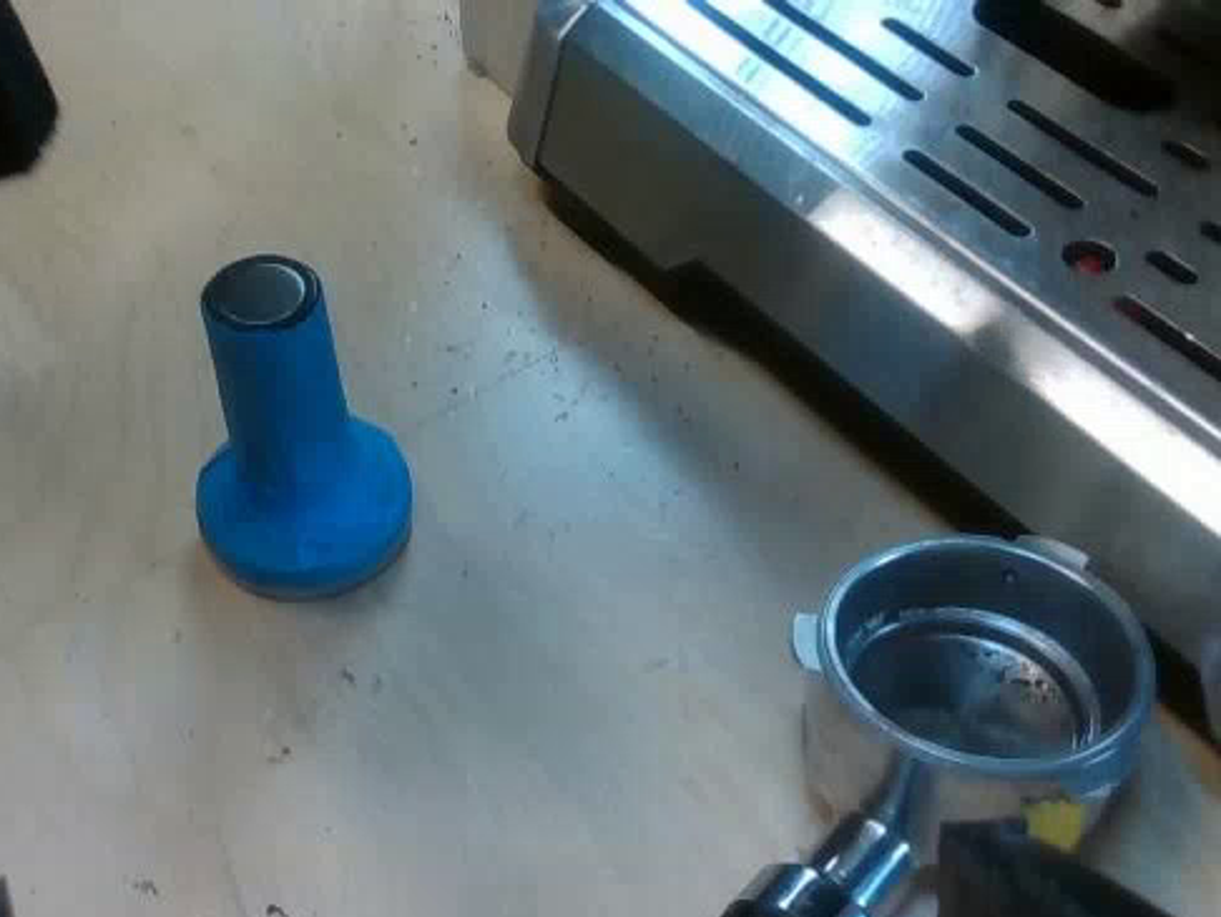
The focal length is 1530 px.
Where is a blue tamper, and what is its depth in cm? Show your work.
Pixel: (302, 501)
Endpoints: (303, 265), (303, 596)
Size in the image = 596 - 265 = 331 px
Physical size ~ 7.4 cm
Depth = focal length * physical size / size in the image = 1530 * 7.4 / 331 = 34.2 cm
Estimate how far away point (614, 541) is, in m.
0.35
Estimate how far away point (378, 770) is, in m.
0.32
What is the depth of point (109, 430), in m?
0.39
